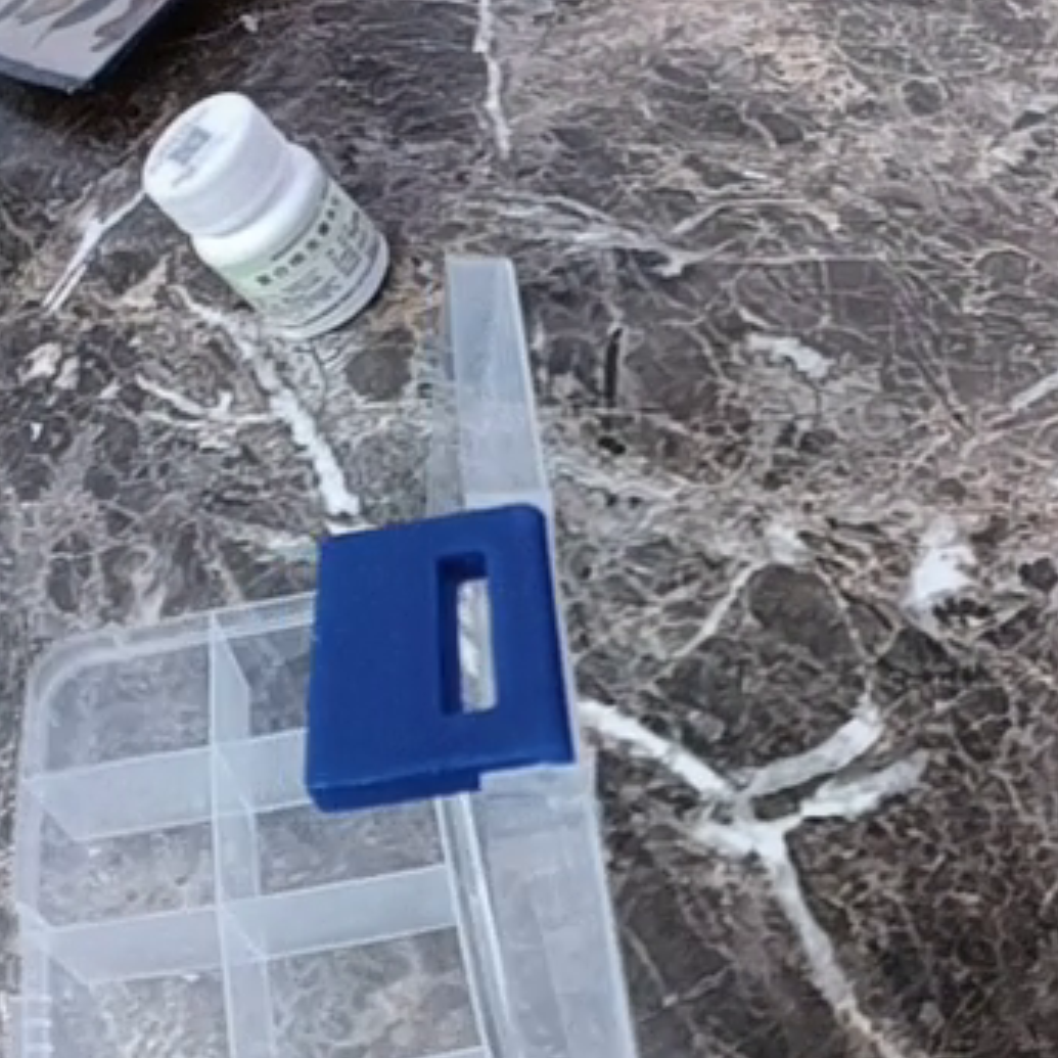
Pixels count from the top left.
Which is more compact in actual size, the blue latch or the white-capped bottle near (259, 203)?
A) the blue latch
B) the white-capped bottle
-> A
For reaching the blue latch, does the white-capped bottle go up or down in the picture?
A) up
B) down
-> B
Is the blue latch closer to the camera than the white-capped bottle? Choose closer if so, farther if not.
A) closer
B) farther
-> A
